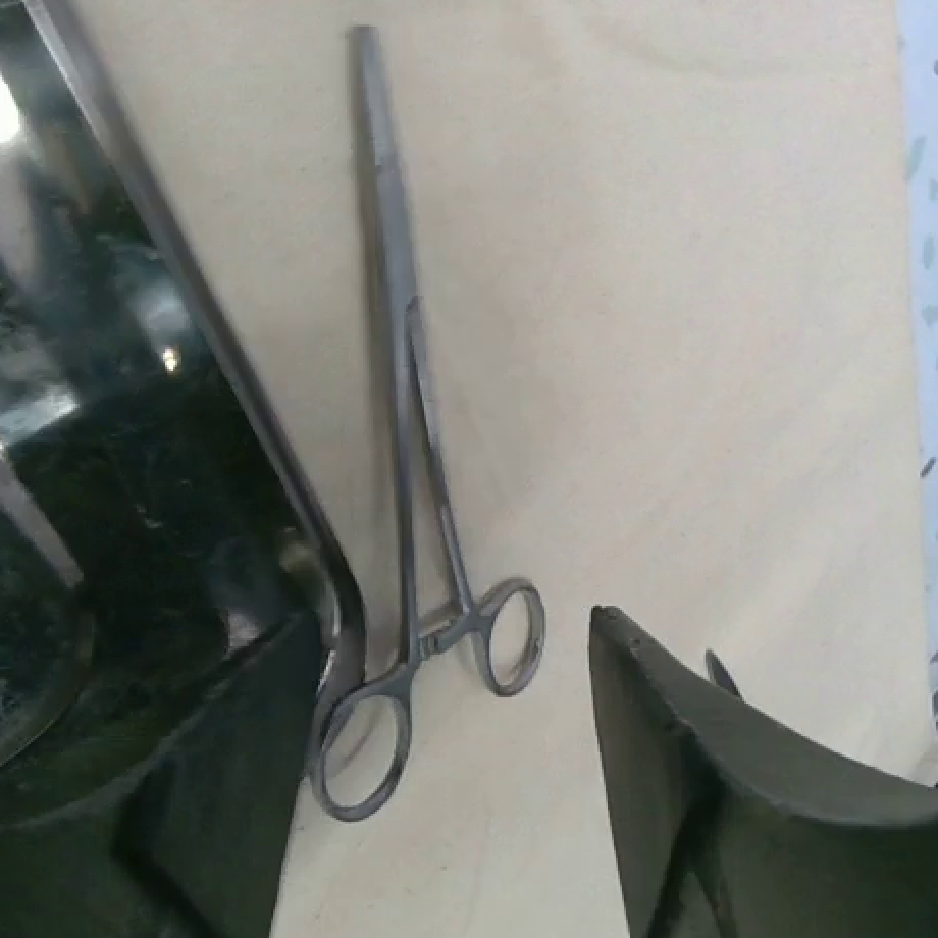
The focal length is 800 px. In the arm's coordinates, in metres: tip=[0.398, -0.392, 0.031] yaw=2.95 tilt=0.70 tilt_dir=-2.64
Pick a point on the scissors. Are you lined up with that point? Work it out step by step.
Scissors: pixel (472, 616)
Going straight down, the gripper lands at: (399, 564)
Gap right in the image ≈ 0.018 m
Gap up in the image ≈ -0.020 m
Image right, in the arm's axes = (cos(yaw), sin(yaw)) = (cos(2.95), sin(2.95)) = (-0.982, 0.190)
Image up, in the arm's axes = (-sin(yaw), cos(yaw)) = (-0.190, -0.982)
Move = gap right · image right + gap up · image up = 0.018 · (-0.982, 0.190) + (-0.020) · (-0.190, -0.982) = (-0.014, 0.023) m
Goal = tip + move = (0.398, -0.392) + (-0.014, 0.023) = (0.384, -0.369) m
Distance to move = √((-0.014)² + 0.023²) = 0.027 m
Lined up (within 0.02 m)? 0.027 ≥ 0.02, so no
